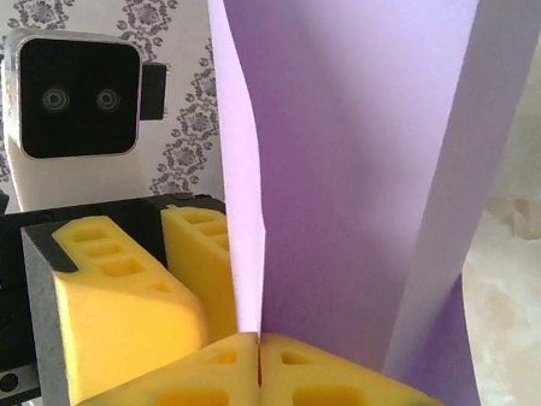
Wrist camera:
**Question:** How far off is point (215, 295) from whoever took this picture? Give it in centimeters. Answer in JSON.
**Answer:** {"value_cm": 13.8}

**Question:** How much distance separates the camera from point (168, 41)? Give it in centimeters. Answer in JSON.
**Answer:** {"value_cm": 69.6}

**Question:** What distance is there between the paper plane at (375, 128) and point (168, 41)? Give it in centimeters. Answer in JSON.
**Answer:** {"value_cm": 65.6}

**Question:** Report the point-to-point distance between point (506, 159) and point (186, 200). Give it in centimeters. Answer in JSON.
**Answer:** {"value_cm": 19.6}

